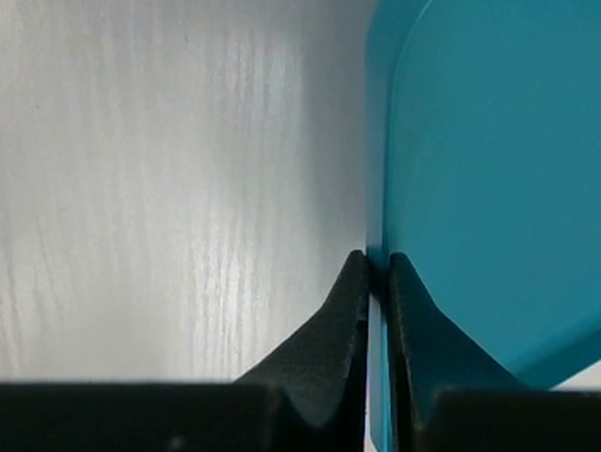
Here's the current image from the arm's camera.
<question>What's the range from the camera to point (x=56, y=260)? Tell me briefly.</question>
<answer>About 22.1 cm.</answer>
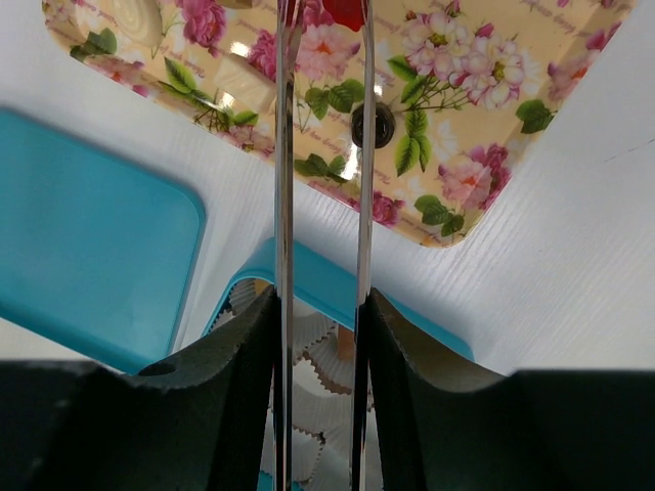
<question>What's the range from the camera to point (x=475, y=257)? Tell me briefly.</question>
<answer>About 26.9 cm.</answer>
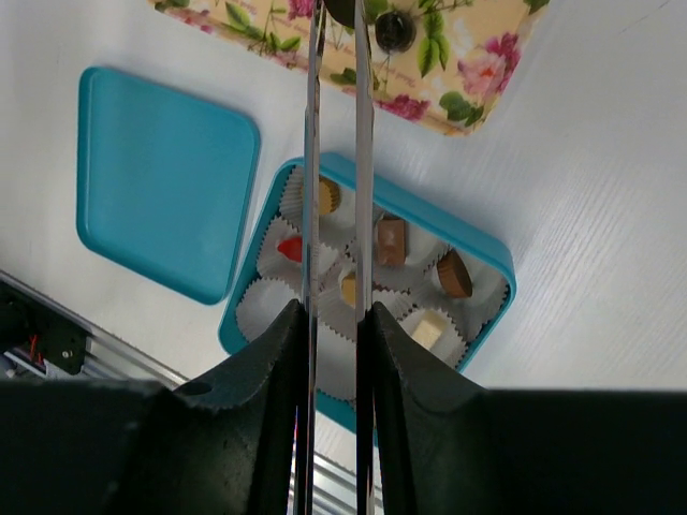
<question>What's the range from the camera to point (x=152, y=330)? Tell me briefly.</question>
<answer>About 46.1 cm.</answer>
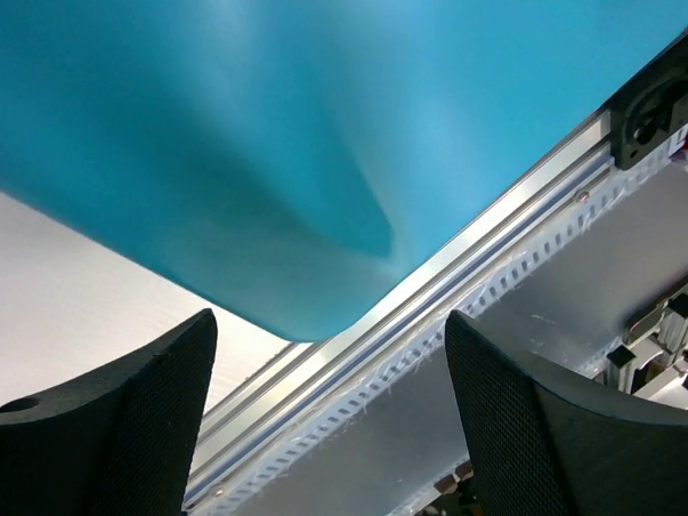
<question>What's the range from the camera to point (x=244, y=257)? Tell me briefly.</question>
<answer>About 12.2 cm.</answer>
